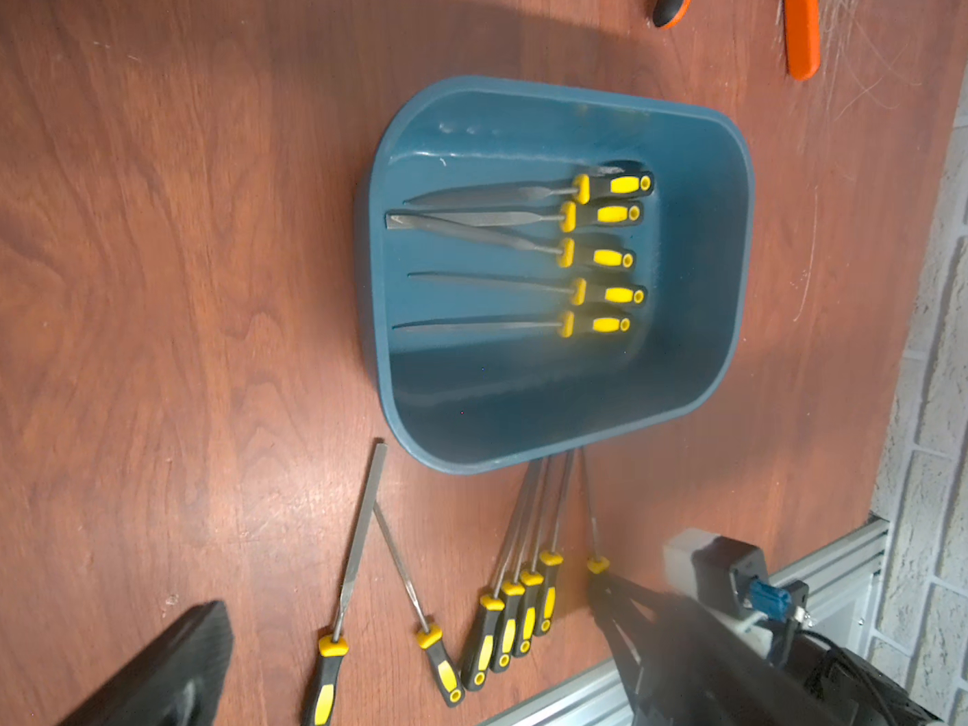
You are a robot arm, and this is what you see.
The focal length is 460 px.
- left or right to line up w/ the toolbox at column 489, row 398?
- right
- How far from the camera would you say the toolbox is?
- 290mm
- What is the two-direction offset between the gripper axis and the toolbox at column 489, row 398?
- right 28mm / down 66mm
